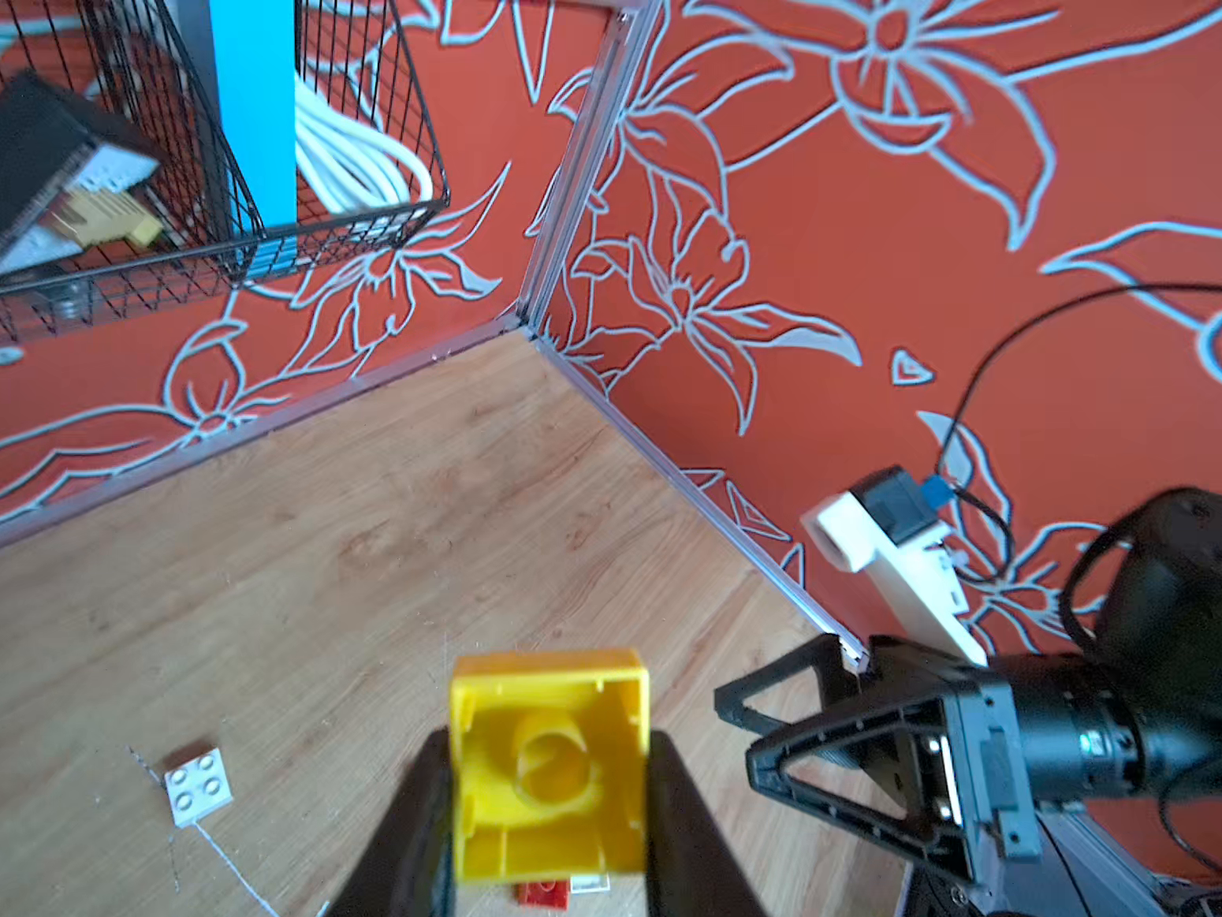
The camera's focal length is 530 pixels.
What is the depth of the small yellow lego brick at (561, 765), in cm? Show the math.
Real span ≈ 3.1 cm
Edges: (453, 769), (645, 763)
Span in the image = √((645 - 453)² + (769 - 763)²) = 192 px
Distance = focal length × real span / span in the image = 530 × 3.1 / 192 = 8.6 cm
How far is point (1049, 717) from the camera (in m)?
0.21
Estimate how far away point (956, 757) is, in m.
0.20
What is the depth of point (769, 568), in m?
0.69
